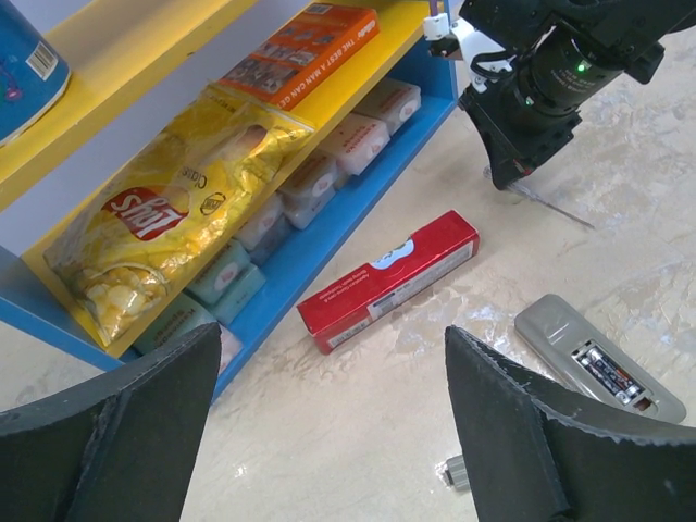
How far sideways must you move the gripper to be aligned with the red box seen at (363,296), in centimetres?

1.7 cm to the right.

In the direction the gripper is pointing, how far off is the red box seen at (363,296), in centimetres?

16.0 cm.

